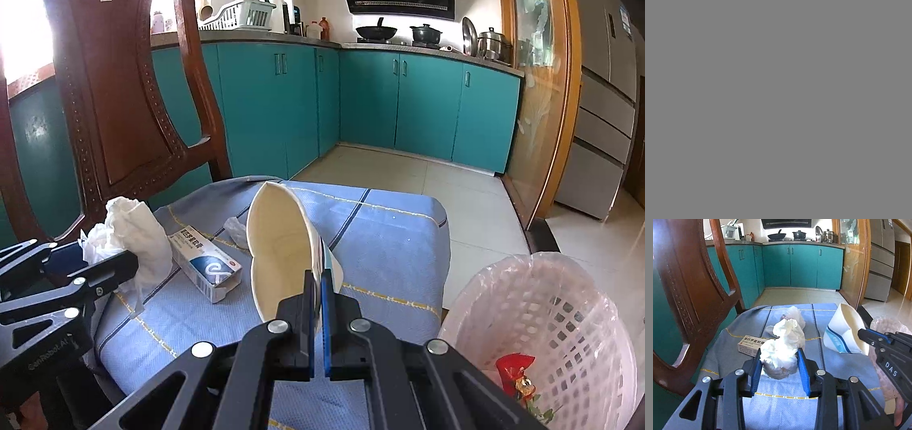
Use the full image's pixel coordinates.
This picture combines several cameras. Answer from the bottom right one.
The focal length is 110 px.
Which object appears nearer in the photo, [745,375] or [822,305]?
[745,375]

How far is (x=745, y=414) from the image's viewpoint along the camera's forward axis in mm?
146

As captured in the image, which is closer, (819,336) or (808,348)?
(808,348)

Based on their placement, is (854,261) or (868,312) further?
(868,312)

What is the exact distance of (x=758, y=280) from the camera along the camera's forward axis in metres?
1.427

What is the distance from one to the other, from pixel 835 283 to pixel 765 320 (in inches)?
67.22

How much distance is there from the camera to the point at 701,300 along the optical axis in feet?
0.688

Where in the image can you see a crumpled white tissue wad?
[784, 345]

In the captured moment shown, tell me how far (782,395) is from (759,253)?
65.80 inches

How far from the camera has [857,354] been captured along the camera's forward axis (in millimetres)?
235

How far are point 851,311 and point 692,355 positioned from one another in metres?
0.296

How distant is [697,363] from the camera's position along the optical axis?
16.6cm

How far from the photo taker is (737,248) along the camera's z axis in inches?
30.57

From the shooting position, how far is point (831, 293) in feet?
5.499

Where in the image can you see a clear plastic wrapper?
(795,317)

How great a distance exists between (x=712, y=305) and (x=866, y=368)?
412 mm

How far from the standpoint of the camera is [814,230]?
4.840 feet

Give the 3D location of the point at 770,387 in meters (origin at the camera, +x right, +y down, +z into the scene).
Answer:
(-0.023, 0.125, 0.195)

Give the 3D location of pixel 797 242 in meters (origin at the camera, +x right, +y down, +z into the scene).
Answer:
(0.227, -1.197, 1.323)
